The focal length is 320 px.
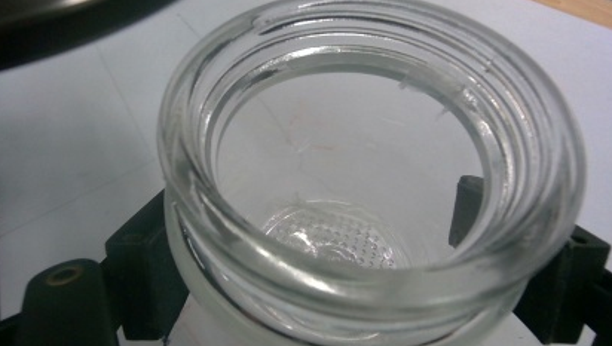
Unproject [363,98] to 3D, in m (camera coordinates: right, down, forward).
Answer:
(0.044, -0.057, 0.250)

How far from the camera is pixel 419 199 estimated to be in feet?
0.677

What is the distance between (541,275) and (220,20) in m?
0.361

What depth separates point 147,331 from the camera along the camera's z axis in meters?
0.067

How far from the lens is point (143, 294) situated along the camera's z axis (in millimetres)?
66

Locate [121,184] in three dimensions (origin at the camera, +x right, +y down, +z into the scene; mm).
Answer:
(-130, 8, 226)

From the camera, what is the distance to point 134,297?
66 mm

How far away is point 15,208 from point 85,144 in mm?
62

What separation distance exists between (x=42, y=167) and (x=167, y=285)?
241mm

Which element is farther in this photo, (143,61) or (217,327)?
(143,61)

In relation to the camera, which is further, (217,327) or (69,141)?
(69,141)

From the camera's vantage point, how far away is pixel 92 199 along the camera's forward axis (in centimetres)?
22.0

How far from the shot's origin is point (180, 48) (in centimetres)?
31.9

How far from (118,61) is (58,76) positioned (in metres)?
0.055

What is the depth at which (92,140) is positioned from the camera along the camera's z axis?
25.3 centimetres

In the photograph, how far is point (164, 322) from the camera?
69 mm

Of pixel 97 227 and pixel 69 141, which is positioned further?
pixel 69 141

